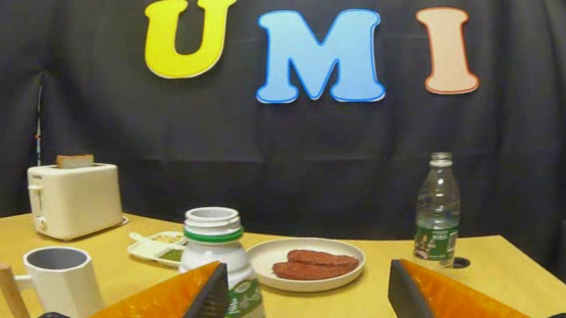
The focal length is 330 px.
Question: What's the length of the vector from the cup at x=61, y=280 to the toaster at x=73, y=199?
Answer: roughly 17.1 inches

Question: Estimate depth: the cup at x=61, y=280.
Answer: roughly 9.5 inches

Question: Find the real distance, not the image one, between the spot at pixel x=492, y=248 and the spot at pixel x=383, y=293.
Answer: roughly 11.2 inches

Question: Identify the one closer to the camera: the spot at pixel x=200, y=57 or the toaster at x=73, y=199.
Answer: the toaster at x=73, y=199

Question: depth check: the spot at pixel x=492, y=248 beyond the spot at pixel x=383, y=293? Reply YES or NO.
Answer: YES

